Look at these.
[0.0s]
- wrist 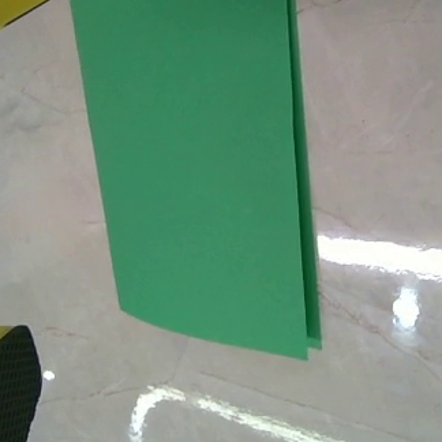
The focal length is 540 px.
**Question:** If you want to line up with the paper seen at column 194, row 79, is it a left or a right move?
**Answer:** Left.

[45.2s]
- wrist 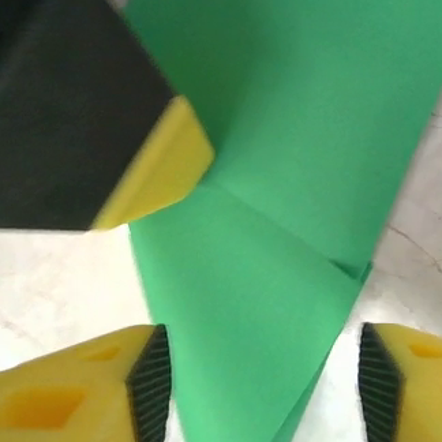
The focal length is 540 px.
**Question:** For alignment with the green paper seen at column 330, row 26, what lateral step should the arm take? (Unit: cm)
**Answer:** 1.7 centimetres to the right.

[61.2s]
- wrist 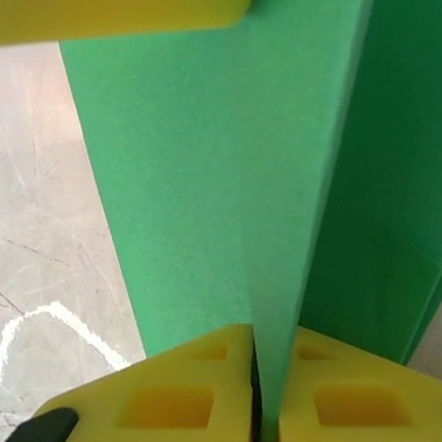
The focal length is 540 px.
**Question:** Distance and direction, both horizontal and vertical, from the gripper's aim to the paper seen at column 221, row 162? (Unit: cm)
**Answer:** 0.8 centimetres to the left, then 2.8 centimetres up.

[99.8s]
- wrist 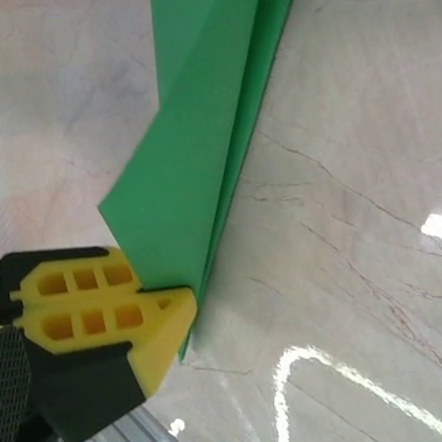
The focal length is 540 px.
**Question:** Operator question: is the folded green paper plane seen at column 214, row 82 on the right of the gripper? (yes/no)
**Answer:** No.

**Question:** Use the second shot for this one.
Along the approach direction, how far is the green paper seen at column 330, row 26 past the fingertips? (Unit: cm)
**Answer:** About 7.0 centimetres.

